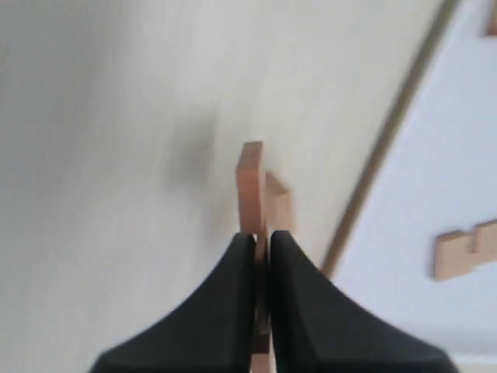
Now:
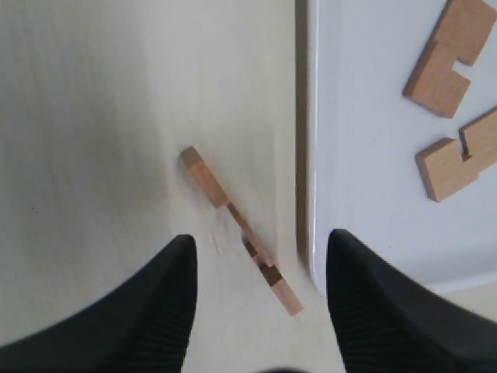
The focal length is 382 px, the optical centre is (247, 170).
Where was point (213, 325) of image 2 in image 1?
hidden
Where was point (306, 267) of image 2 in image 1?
hidden
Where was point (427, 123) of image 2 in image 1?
[451, 213]
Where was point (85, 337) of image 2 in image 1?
on the gripper
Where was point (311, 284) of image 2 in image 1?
hidden
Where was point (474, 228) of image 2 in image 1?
[455, 311]
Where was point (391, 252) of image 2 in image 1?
[386, 312]
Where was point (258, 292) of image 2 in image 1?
hidden
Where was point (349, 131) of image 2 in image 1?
[391, 200]
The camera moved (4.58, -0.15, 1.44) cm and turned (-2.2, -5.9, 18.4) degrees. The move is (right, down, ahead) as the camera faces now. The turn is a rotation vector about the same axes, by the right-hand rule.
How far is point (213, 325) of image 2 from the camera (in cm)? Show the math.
In image 1: hidden, so can't triangulate
Depth: about 17.3 cm
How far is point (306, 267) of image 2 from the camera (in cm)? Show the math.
In image 1: hidden, so can't triangulate
Depth: about 18.0 cm
